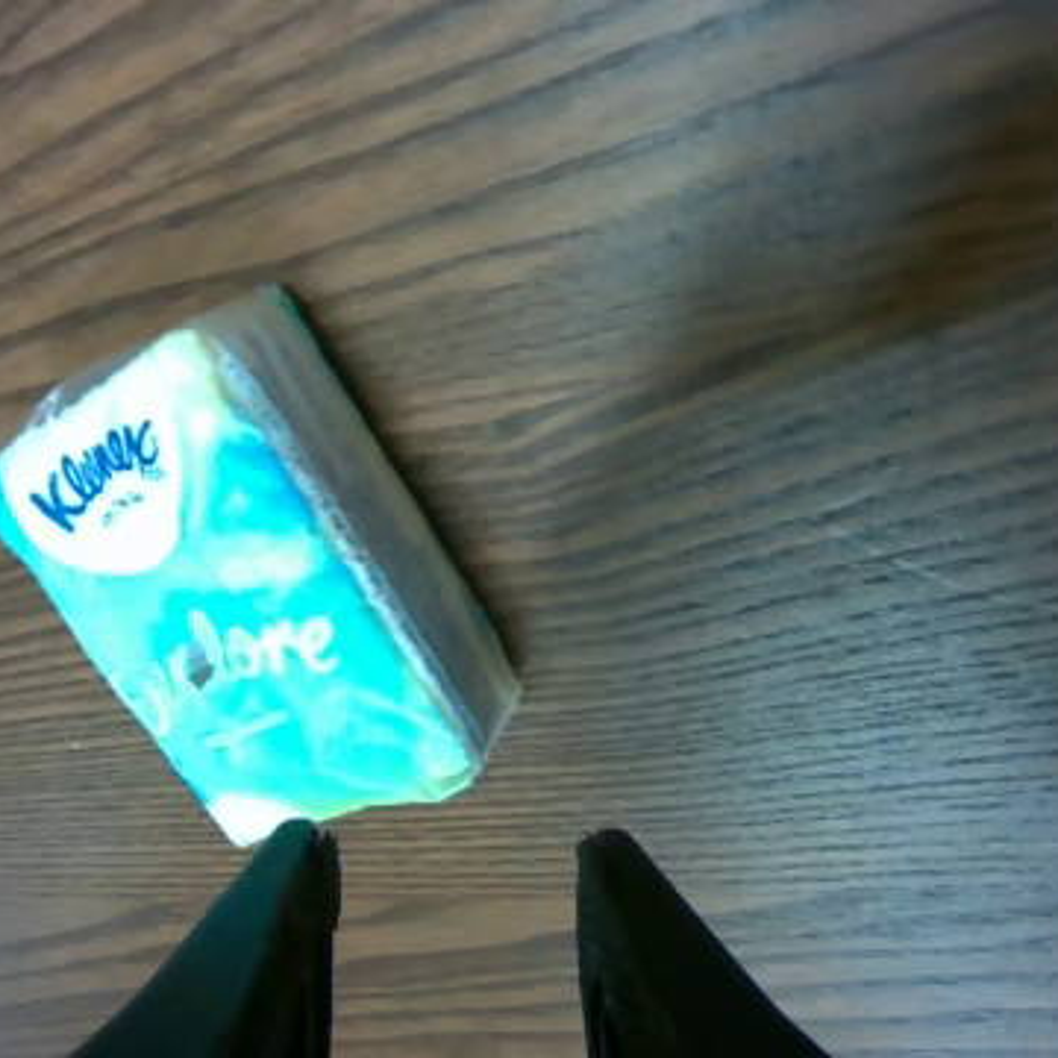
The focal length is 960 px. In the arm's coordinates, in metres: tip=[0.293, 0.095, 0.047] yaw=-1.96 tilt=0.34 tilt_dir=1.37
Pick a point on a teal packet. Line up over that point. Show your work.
Teal packet: pixel (198, 501)
Where the gripper would land: (607, 587)
Gap right in the image ≈ -0.050 m
Gap up in the image ≈ 0.019 m
Image right, in the arm's axes = (cos(yaw), sin(yaw)) = (cos(-1.96), sin(-1.96)) = (-0.379, -0.925)
Image up, in the arm's axes = (-sin(yaw), cos(yaw)) = (0.925, -0.379)
Move = gap right × image right + gap up × image up = -0.050 × (-0.379, -0.925) + 0.019 × (0.925, -0.379) = (0.037, 0.039) m
New position = tip + move = (0.293, 0.095) + (0.037, 0.039) = (0.330, 0.134) m
Distance to move = √(0.037² + 0.039²) = 0.054 m
Lined up before moving (within 0.02 m)? 0.054 ≥ 0.02, so no
